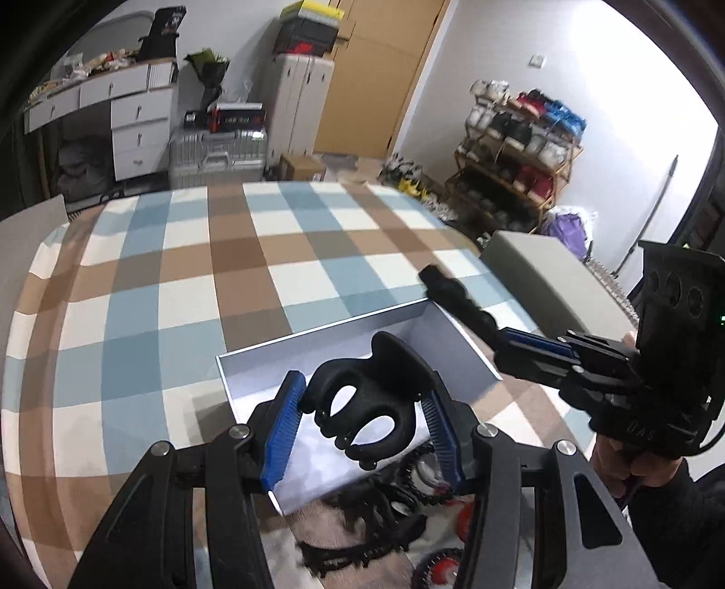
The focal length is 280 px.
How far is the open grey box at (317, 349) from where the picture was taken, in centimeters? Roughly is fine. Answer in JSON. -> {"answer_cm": 20}
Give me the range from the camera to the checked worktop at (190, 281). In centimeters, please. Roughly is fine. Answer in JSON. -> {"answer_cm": 25}
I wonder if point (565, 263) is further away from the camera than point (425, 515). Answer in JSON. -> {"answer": true}
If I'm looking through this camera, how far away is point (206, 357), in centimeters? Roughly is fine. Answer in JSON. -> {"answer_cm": 20}
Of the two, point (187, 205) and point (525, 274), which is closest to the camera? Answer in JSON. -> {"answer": "point (187, 205)"}
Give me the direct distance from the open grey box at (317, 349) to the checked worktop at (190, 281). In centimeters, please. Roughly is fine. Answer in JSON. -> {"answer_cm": 17}
